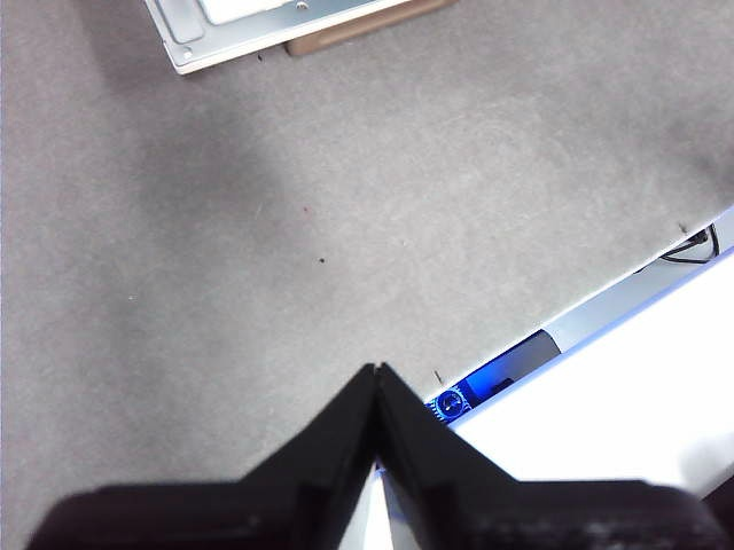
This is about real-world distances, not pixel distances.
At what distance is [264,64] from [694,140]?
329 millimetres

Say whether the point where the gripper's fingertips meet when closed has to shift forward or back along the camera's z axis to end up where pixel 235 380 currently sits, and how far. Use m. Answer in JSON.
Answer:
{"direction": "forward", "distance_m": 0.199}

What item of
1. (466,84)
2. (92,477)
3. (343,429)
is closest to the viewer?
(343,429)

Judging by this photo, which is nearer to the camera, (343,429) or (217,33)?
(343,429)

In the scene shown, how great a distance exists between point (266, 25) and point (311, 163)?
86mm

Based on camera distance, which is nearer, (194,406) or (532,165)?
(194,406)

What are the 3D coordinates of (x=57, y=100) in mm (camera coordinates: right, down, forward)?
(-203, -112, 334)

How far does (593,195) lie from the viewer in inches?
15.08

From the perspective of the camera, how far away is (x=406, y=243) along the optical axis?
355 millimetres

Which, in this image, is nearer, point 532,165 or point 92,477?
point 92,477

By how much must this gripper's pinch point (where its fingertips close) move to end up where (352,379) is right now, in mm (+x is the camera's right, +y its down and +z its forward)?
(-6, -6, -4)

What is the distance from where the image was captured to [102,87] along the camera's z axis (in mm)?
340

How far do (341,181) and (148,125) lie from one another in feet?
0.424

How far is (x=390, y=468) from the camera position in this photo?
0.102 m

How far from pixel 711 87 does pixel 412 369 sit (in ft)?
1.090

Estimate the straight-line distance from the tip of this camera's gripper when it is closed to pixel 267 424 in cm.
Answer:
21.7

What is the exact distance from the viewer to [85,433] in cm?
30.4

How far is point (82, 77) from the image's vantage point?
0.339 meters

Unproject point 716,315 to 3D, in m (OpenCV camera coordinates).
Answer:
(0.249, 0.029, 0.383)

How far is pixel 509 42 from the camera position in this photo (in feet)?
1.291

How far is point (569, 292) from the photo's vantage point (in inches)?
14.44

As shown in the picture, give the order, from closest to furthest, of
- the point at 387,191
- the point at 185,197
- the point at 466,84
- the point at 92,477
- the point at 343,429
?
the point at 343,429
the point at 92,477
the point at 185,197
the point at 387,191
the point at 466,84

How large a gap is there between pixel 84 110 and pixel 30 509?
24.2 cm

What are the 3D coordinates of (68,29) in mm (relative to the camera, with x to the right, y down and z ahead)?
(-202, -162, 342)

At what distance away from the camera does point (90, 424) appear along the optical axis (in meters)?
0.305

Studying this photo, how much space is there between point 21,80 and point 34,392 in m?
0.197

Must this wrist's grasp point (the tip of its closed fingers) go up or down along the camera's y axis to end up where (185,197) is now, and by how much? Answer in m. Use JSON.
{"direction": "up", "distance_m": 0.080}
